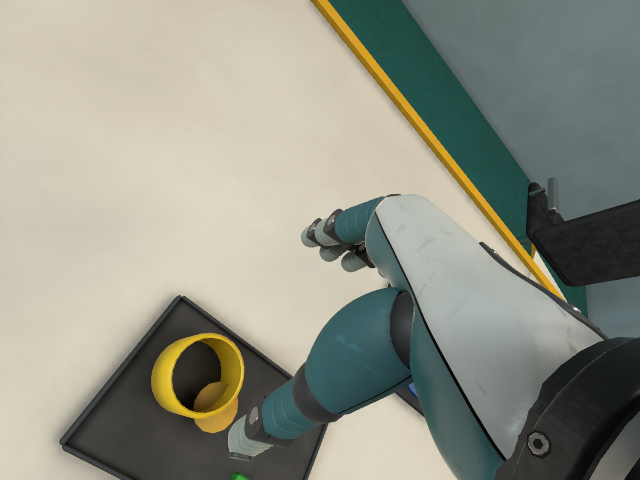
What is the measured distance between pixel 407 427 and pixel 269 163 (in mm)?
417

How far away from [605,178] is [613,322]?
4.439 ft

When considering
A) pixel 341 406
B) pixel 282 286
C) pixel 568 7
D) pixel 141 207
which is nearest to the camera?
pixel 341 406

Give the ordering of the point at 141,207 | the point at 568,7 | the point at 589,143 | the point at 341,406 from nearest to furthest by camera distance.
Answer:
the point at 341,406 → the point at 141,207 → the point at 568,7 → the point at 589,143

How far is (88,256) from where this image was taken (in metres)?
0.31

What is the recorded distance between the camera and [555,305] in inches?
3.04

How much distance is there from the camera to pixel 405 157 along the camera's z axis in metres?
0.70

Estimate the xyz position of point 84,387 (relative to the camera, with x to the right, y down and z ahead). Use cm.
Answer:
(-19.4, 12.1, 28.3)

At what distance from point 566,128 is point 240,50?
11.660 ft

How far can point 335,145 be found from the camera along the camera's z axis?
0.57 metres

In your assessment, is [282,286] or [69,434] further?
[282,286]

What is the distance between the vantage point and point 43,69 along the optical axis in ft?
1.10

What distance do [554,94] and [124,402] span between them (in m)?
3.70

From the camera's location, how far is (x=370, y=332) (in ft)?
0.32

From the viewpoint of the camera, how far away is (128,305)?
32.0 centimetres

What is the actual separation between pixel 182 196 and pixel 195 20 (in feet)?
0.87

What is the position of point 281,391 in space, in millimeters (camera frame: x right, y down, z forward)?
(-15, 58, 131)

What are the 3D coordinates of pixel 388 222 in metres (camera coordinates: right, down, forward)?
(0.025, -0.006, 0.125)

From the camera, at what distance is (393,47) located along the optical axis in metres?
2.56

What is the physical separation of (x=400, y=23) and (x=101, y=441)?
3232mm

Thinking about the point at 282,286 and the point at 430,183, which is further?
the point at 430,183

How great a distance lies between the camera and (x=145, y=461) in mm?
286
